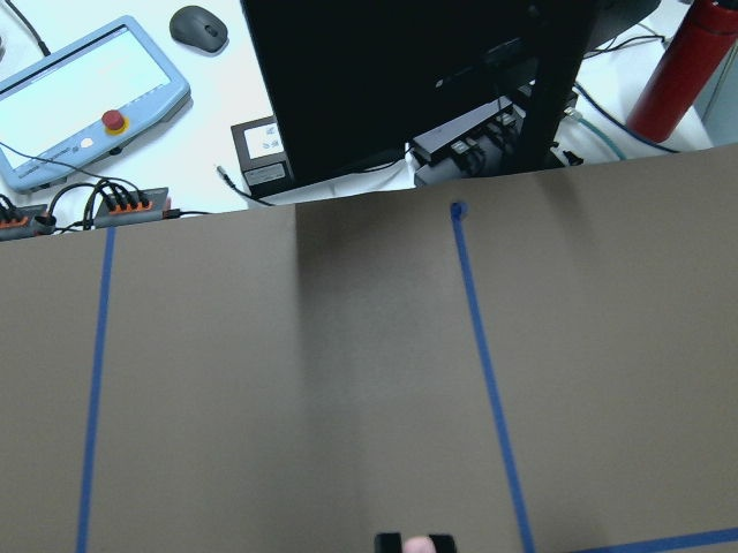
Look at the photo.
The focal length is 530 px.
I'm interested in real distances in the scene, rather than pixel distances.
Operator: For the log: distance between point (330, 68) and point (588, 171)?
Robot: Somewhere around 0.336 m.
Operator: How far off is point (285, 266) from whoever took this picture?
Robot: Close to 0.595 m.
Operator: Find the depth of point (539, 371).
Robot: It's about 0.532 m away.
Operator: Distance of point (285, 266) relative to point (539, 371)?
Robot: About 0.290 m apart.
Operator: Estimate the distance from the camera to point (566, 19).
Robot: Its depth is about 0.448 m.
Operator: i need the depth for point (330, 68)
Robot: I'd say 0.473 m.
